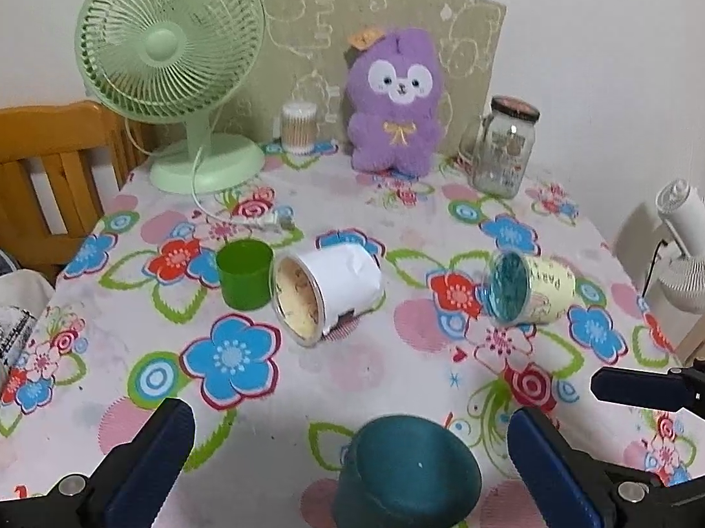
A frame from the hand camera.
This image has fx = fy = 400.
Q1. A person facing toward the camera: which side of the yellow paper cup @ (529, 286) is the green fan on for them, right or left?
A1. right

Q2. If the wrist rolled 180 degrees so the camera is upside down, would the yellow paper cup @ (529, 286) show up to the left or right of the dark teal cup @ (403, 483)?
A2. left

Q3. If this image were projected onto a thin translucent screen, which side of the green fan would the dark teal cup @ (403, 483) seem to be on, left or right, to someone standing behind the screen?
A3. left

